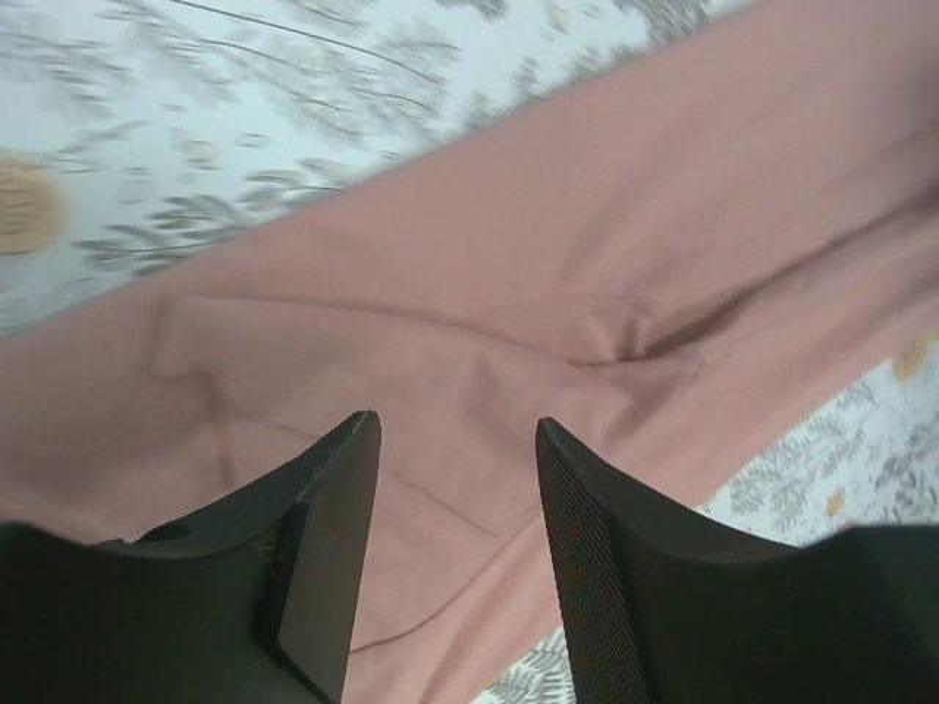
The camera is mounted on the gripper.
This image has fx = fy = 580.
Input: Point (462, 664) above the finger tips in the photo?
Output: No
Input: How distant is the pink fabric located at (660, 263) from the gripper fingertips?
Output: About 6.8 inches
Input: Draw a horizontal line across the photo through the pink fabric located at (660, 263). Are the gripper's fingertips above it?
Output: No
